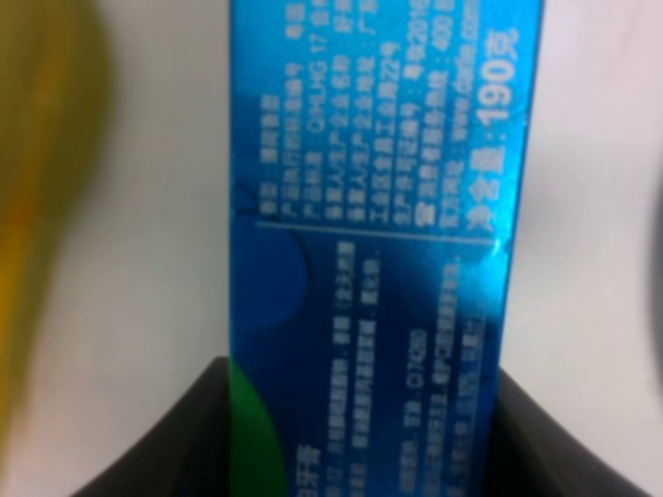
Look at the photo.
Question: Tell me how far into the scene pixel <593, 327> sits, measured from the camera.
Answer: 18 cm

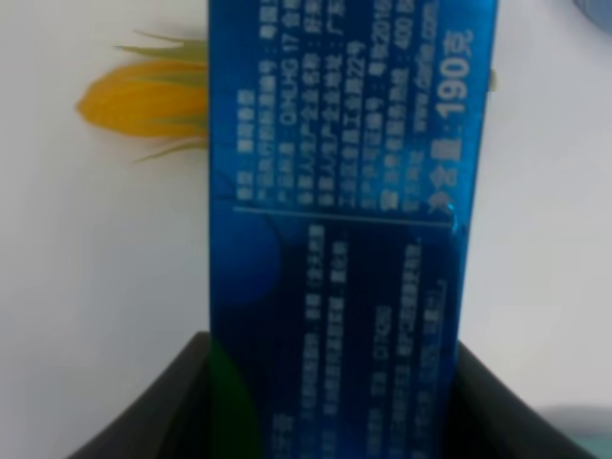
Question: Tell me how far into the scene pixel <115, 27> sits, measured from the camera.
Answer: 31 cm

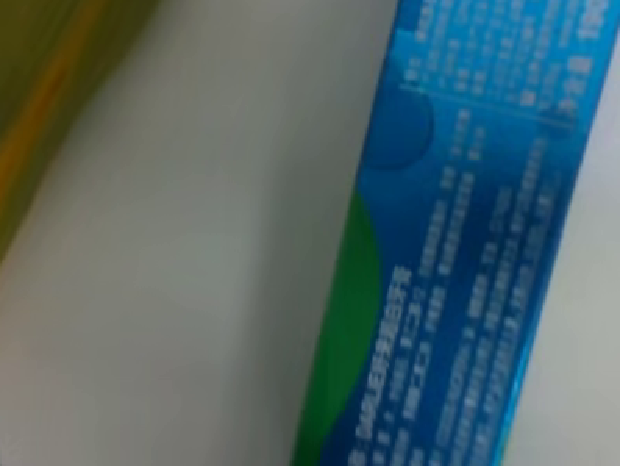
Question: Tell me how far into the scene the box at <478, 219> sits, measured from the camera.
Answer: 18 cm

